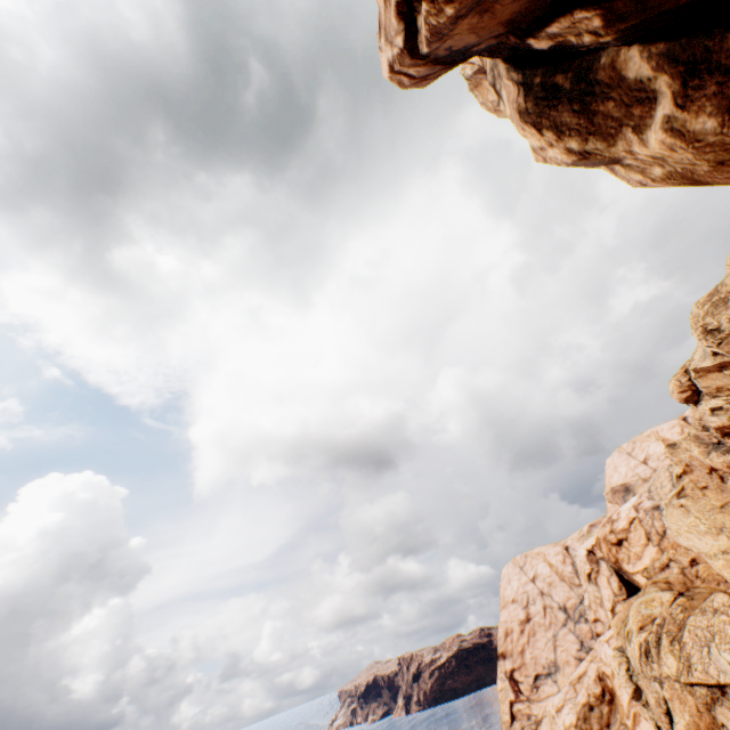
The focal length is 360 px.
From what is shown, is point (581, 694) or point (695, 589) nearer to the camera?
point (695, 589)

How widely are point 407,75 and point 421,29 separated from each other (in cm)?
137

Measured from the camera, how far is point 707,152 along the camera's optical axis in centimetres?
519

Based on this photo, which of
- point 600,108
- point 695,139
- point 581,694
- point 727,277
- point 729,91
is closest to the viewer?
point 729,91

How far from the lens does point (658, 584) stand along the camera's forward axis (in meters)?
48.3

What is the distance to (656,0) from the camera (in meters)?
4.48

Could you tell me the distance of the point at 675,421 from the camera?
75.6 meters

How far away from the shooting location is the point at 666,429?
7669 centimetres

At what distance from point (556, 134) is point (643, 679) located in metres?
61.5

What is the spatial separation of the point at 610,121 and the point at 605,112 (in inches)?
7.4

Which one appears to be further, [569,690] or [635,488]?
[635,488]

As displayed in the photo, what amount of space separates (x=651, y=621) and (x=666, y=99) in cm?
6030

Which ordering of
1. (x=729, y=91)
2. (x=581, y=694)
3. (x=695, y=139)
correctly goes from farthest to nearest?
(x=581, y=694)
(x=695, y=139)
(x=729, y=91)

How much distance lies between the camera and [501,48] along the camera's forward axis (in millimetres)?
6629

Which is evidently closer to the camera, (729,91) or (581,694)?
(729,91)

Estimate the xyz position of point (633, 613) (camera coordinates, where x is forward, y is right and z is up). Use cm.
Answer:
(4612, 3395, -3135)

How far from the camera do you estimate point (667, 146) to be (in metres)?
5.50

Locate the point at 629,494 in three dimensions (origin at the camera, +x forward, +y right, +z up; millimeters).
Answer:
(78500, 56790, -27843)

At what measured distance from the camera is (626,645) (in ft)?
148

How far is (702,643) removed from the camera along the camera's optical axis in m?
38.3

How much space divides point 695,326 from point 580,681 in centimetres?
6376

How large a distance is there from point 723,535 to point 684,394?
17.4 metres

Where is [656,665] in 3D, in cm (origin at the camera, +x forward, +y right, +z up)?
(4112, 3284, -3386)
